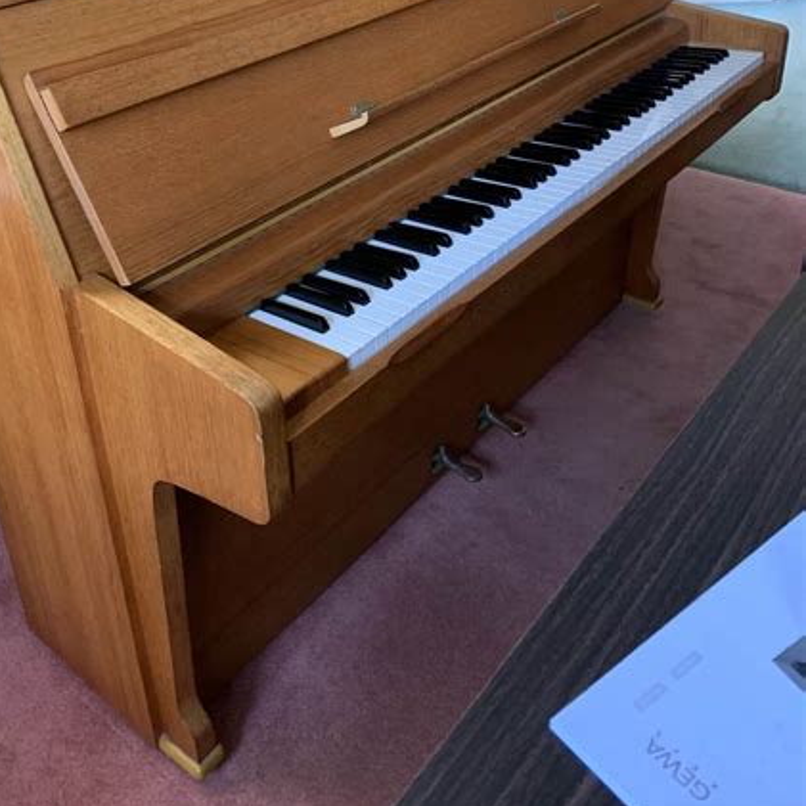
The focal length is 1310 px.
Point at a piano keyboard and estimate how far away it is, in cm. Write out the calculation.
Pixel: (498, 207)
Endpoints: (291, 334), (759, 54)
Size in the image = √((759 − 291)² + (334 − 54)²) = 545 px
Real size ≈ 85.0 cm
Distance from the camera = focal length × real size / size in the image = 1310 × 85.0 / 545 = 204.3 cm
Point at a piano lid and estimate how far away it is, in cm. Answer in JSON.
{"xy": [305, 43], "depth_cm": 196.2}
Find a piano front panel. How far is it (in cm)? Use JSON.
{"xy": [284, 18], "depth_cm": 194.0}
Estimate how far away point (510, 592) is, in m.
2.35
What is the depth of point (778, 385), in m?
1.65
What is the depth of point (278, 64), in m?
1.94
